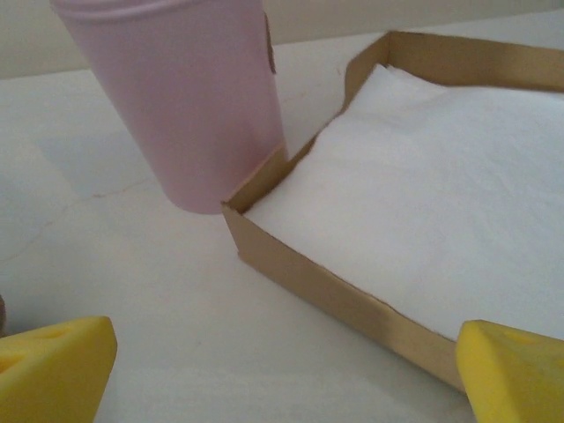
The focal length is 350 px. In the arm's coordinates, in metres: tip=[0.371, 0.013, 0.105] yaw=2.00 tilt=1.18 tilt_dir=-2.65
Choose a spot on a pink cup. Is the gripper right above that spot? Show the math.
Pink cup: pixel (189, 97)
Where the gripper would land: (310, 408)
Gap right in the picture ≈ -0.051 m
Gap up in the picture ≈ 0.130 m
Picture right, in the arm's axes = (cos(yaw), sin(yaw)) = (cos(2.00), sin(2.00)) = (-0.416, 0.909)
Picture up, in the arm's axes = (-sin(yaw), cos(yaw)) = (-0.909, -0.416)
Move = gap right × picture right + gap up × picture up = -0.051 × (-0.416, 0.909) + 0.130 × (-0.909, -0.416) = (-0.097, -0.100) m
Target = tip + move = (0.371, 0.013) + (-0.097, -0.100) = (0.274, -0.087) m
Length of the move = √((-0.097)² + (-0.100)²) = 0.139 m
Lined up (within 0.02 m)? 0.139 ≥ 0.02, so no
